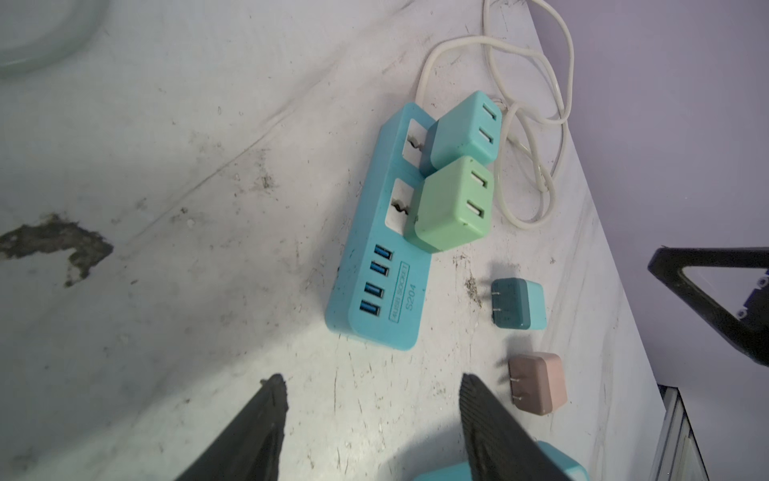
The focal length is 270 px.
### Dragging the mouse pointer from the teal plug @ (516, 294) to the blue power strip in this image, which way would it move, right or left?
A: right
B: left
B

### If this photo were mirrored horizontally, would the teal plug appear to the left or right of the blue power strip?
A: right
B: left
B

